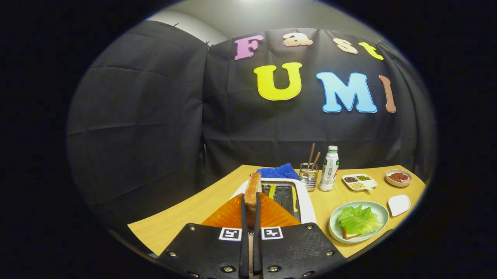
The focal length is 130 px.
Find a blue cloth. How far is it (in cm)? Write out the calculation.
Location: (280, 171)
Edge pixels: (257, 170), (295, 171)
Span in pixels = sqrt((295 - 257)**2 + (171 - 170)**2) = 38 px
Physical span ~ 16.5 cm
Distance from the camera = focal length * physical span / span in pixels = 130 * 16.5 / 38 = 56.4 cm
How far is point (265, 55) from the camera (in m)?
0.685
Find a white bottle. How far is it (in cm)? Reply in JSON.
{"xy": [329, 168], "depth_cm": 40.6}
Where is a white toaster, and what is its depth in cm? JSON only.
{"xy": [306, 205], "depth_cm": 14.6}
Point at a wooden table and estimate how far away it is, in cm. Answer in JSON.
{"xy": [182, 217], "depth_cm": 29.9}
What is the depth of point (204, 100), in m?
0.907
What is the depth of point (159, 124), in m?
0.592
